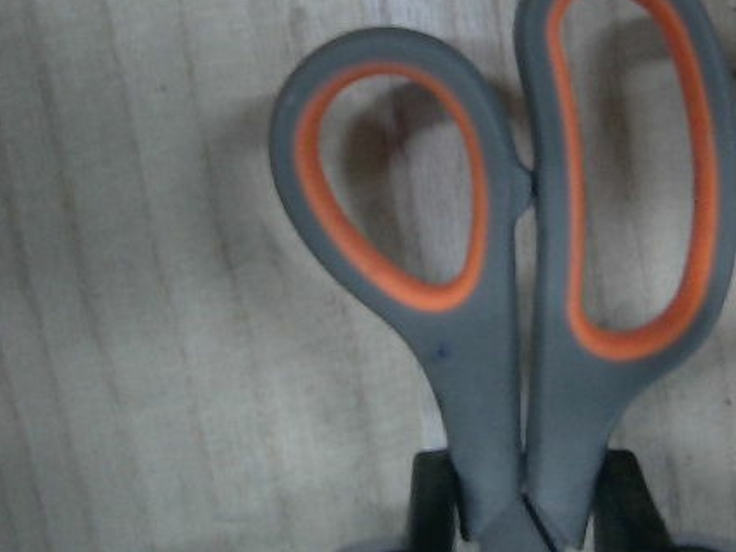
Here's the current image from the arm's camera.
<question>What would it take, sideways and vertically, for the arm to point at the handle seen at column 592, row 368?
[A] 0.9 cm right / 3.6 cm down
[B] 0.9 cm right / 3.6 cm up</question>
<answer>B</answer>
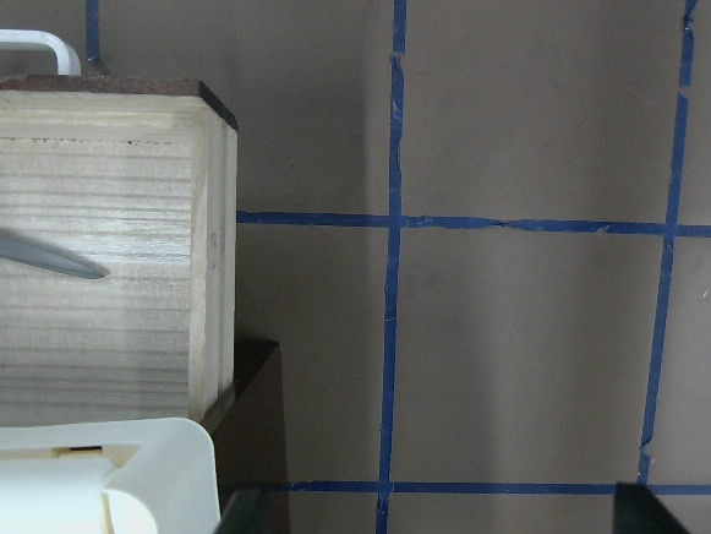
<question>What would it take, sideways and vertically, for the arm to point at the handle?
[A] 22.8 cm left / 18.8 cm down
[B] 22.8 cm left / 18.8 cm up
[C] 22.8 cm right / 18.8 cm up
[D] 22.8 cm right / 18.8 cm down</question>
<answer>B</answer>
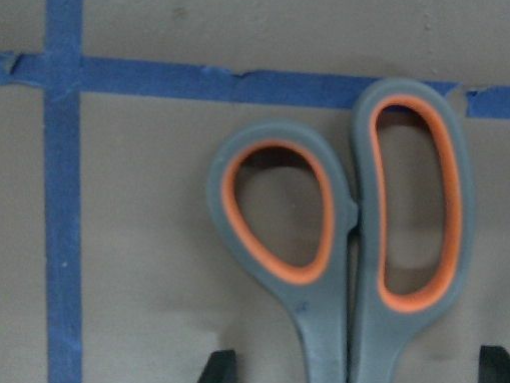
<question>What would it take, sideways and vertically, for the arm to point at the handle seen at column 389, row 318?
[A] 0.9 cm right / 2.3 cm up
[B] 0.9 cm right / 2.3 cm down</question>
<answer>A</answer>
